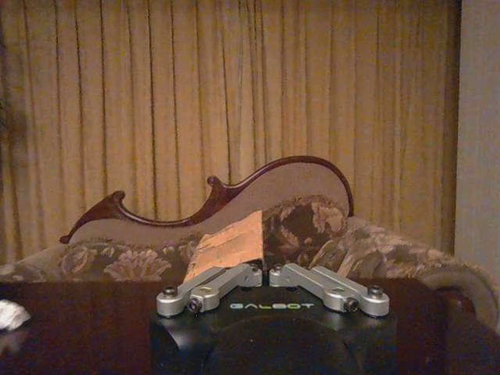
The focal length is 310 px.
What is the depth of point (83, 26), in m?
2.164
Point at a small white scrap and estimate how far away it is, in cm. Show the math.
Pixel: (14, 314)
Opposite edges: (15, 303), (15, 328)
Size in pixels = 328 - 303 = 25 px
Real size ≈ 3.4 cm
Depth = focal length · real size / size in pixels = 310 · 3.4 / 25 = 42.2 cm
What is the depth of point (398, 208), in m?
2.289
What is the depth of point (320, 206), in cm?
149.8
